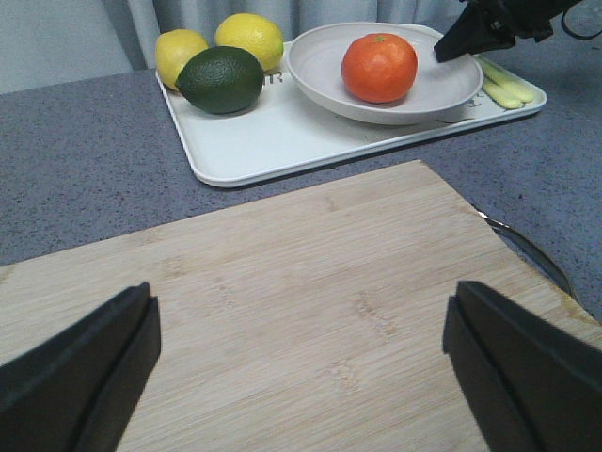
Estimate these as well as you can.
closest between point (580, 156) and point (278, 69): Point (580, 156).
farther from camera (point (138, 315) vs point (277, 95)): Point (277, 95).
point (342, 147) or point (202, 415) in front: Point (202, 415).
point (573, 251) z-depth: 334 millimetres.
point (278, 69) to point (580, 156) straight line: 330 millimetres.
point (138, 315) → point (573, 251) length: 327 millimetres.
